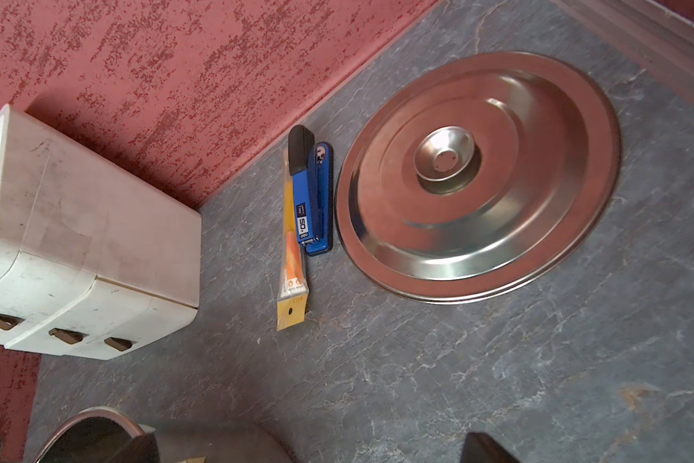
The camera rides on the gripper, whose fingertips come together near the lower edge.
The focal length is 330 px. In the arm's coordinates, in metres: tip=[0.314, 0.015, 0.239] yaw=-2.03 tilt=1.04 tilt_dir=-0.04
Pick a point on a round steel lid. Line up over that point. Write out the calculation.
Round steel lid: pixel (475, 185)
Going straight down, the gripper lands at: (470, 443)
Gap right in the image ≈ 0.047 m
Gap up in the image ≈ 0.204 m
Image right, in the arm's axes = (cos(yaw), sin(yaw)) = (cos(-2.03), sin(-2.03)) = (-0.443, -0.896)
Image up, in the arm's axes = (-sin(yaw), cos(yaw)) = (0.896, -0.443)
Move = gap right × image right + gap up × image up = 0.047 × (-0.443, -0.896) + 0.204 × (0.896, -0.443) = (0.162, -0.132) m
Target = tip + move = (0.314, 0.015) + (0.162, -0.132) = (0.476, -0.117) m
Length of the move = √(0.162² + (-0.132)²) = 0.209 m
Lined up before moving (within 0.02 m)? 0.209 ≥ 0.02, so no
